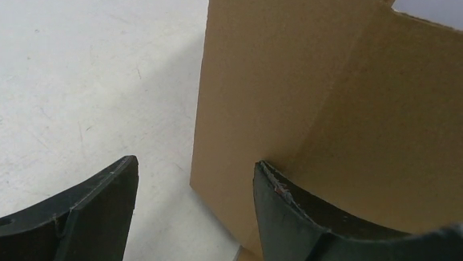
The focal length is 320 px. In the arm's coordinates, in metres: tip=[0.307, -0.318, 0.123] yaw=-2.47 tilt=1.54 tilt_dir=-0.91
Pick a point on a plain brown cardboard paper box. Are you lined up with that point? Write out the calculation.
Plain brown cardboard paper box: at (332, 86)
Going straight down, the gripper lands at: (164, 238)
Offset right in the image: about 0.034 m
Offset up in the image: about 0.000 m
Image right, in the arm's axes = (cos(yaw), sin(yaw)) = (cos(-2.47), sin(-2.47)) = (-0.783, -0.622)
Image up, in the arm's axes = (-sin(yaw), cos(yaw)) = (0.622, -0.783)
Move = offset right * image right + offset up * image up = 0.034 * (-0.783, -0.622) + 0.000 * (0.622, -0.783) = (-0.027, -0.021) m
New position = tip + move = (0.307, -0.318) + (-0.027, -0.021) = (0.280, -0.339) m
Length of the move = sqrt((-0.027)^2 + (-0.021)^2) = 0.034 m
Lined up (within 0.02 m)? 0.034 >= 0.02, so no
